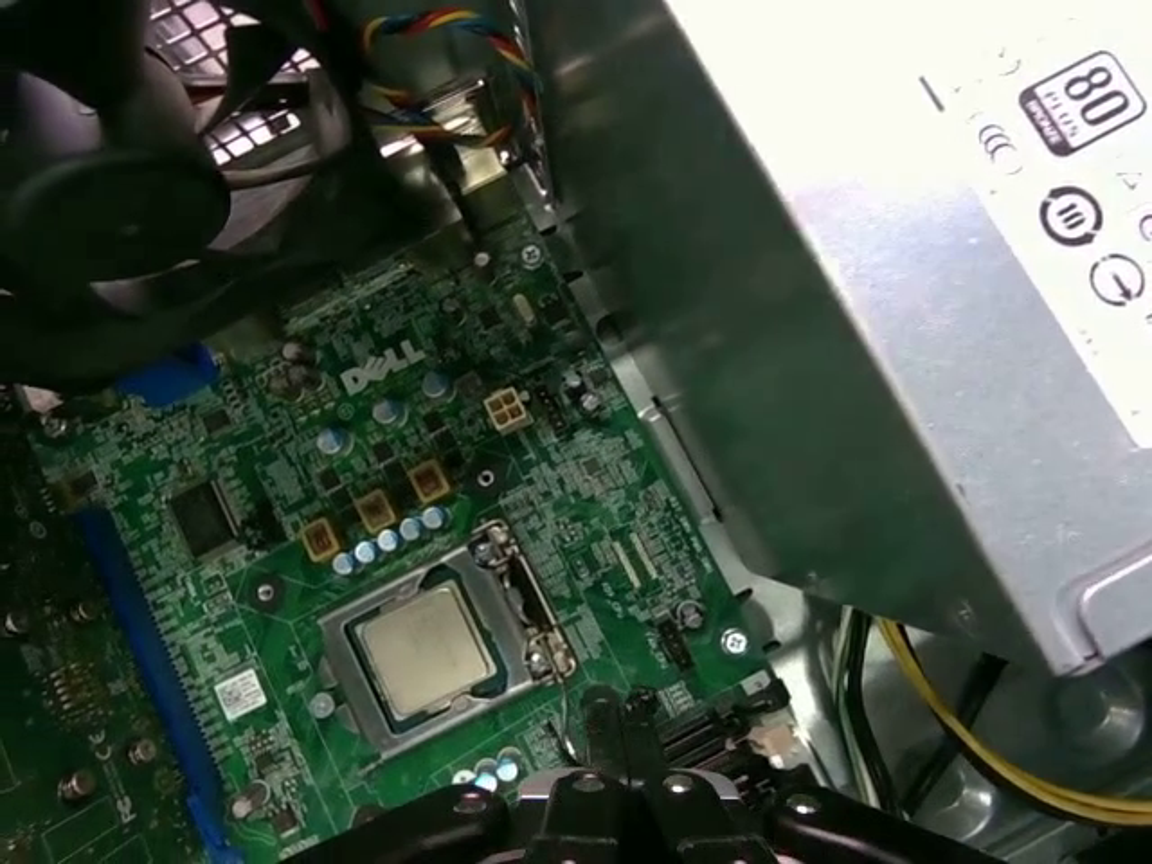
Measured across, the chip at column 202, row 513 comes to 16 millimetres.
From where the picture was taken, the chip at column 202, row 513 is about 217 millimetres away.
